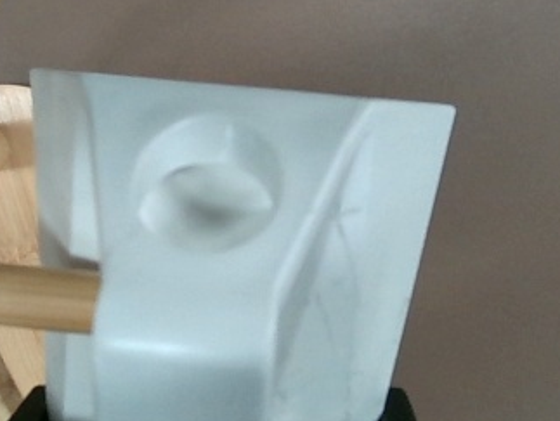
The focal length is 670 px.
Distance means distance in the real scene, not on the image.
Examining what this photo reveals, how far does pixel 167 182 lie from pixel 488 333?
37.0cm

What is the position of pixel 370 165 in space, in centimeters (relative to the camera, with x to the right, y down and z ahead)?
(1.7, -0.9, 13.0)

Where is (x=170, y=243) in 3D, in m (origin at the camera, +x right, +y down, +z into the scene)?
(-0.020, 0.006, 0.120)

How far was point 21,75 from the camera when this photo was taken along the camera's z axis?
352 millimetres

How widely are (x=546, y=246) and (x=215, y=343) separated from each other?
1.269ft

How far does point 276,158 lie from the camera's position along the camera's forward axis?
0.126 meters

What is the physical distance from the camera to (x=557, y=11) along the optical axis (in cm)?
42.5

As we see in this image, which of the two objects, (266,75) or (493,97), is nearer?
(266,75)

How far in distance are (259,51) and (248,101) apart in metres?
0.264

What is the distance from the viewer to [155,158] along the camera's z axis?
124mm

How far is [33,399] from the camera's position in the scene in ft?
0.470

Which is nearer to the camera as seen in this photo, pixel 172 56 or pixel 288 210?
pixel 288 210

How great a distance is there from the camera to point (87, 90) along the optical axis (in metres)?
0.125

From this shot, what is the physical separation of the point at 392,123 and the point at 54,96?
0.212 feet

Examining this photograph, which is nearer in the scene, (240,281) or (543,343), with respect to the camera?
(240,281)

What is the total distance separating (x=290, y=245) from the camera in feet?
0.398

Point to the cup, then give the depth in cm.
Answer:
(236, 283), 11.7 cm

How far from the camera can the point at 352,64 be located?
1.301 ft
